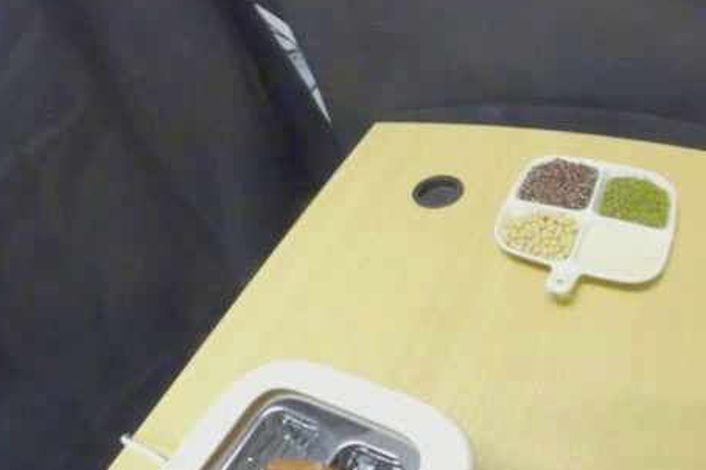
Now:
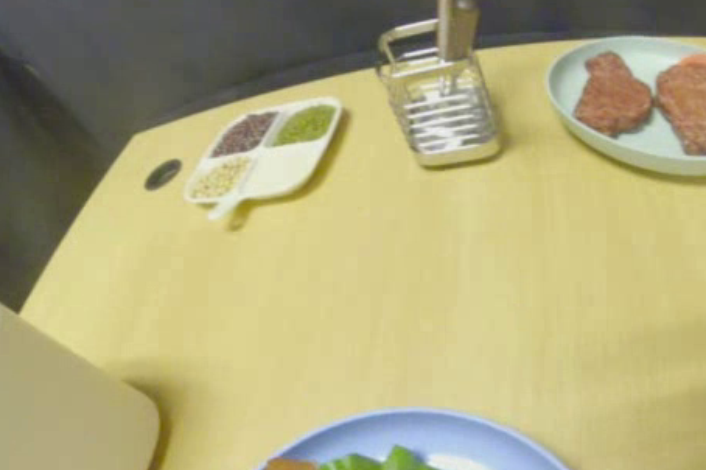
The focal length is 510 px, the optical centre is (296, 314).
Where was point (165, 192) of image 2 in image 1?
[450, 218]
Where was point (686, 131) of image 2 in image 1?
out of view
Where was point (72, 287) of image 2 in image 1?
[328, 303]
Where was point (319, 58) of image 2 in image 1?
[605, 106]
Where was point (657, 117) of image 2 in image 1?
out of view
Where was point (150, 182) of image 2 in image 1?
[419, 196]
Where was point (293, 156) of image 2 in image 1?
[633, 238]
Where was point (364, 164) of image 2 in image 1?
[704, 271]
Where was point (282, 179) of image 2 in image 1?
[627, 264]
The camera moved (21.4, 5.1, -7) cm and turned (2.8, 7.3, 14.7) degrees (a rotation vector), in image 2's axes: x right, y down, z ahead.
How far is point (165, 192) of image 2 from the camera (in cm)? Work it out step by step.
In image 1: (450, 218)
Lens distortion: too large to triangulate
Estimated depth ~ 56.3 cm
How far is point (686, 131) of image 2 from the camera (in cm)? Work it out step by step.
In image 1: out of view, so can't triangulate
Estimated depth ~ 27.6 cm
